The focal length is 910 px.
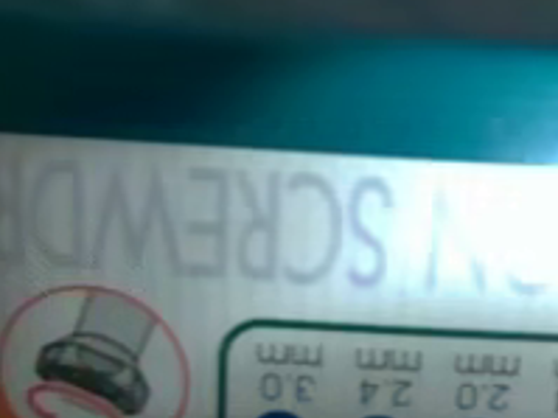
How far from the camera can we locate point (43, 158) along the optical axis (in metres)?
0.054

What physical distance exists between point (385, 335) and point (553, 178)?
1.4 centimetres

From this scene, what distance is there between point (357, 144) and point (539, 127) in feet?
0.034

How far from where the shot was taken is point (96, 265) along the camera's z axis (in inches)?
2.16

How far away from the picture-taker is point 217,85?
0.052 meters

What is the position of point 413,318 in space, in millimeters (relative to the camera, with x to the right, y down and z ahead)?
(8, 7, 54)

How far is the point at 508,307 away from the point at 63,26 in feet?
0.100

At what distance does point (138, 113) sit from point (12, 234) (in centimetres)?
1.1

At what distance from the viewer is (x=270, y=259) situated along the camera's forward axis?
2.13 inches

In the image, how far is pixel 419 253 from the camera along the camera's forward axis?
54mm

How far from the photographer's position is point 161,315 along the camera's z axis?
0.055 m

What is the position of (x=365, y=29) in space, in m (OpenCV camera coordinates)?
(0.005, -0.010, 0.053)

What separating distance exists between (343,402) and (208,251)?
0.042 ft

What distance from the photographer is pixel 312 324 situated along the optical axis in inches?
2.16

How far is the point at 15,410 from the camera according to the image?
0.192ft

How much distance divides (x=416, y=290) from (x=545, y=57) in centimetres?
1.5

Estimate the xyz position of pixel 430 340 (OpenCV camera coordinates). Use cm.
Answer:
(0.9, 0.8, 5.5)

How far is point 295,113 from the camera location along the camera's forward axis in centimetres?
5.2
